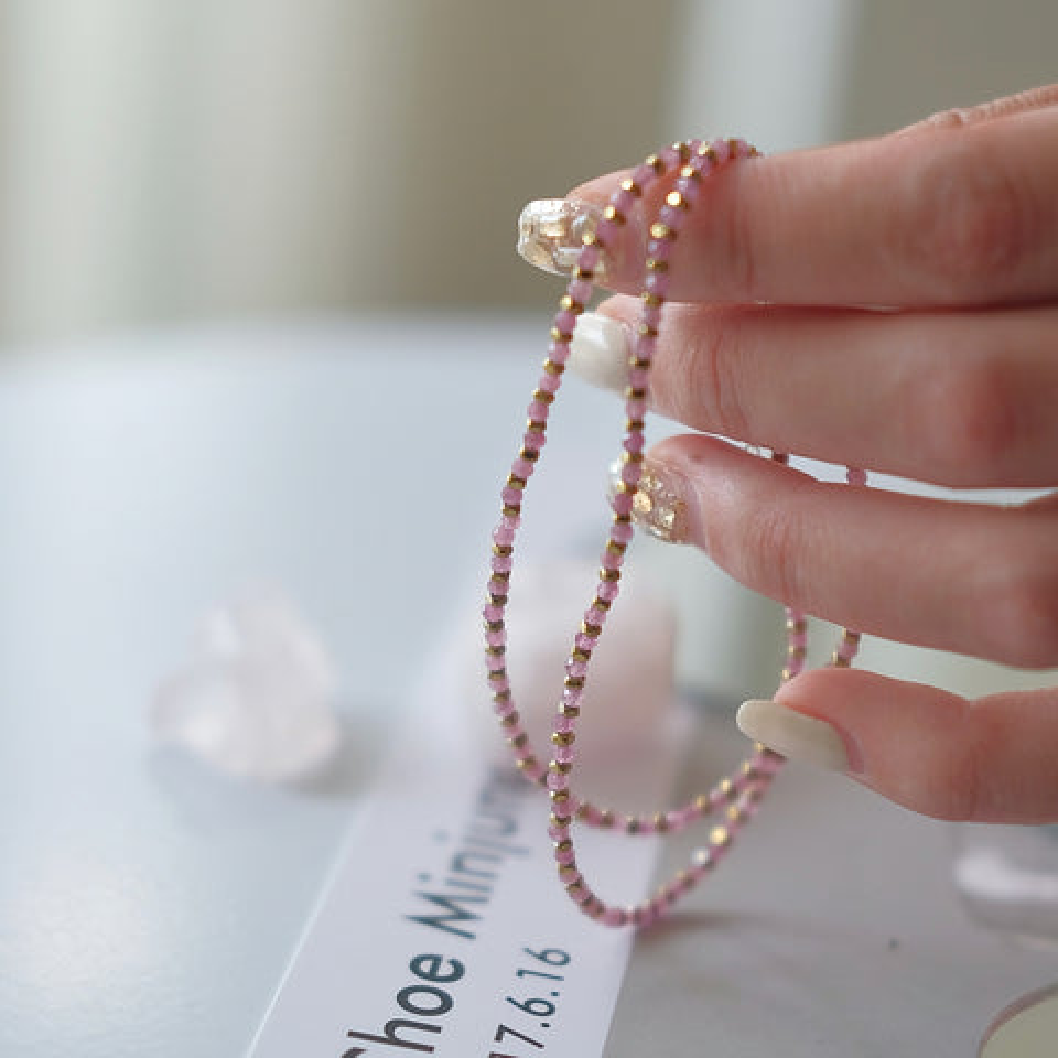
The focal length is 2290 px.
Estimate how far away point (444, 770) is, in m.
0.296
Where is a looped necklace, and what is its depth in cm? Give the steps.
Pixel: (503, 536)
Edge pixels: (622, 920), (649, 159)
Apparent span = sqrt((649 - 622)**2 + (920 - 159)**2) = 761 px
Real span ~ 8.2 cm
Distance = focal length * real span / apparent span = 2290 * 8.2 / 761 = 24.7 cm
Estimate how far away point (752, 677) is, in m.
0.318
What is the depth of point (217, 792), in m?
0.287
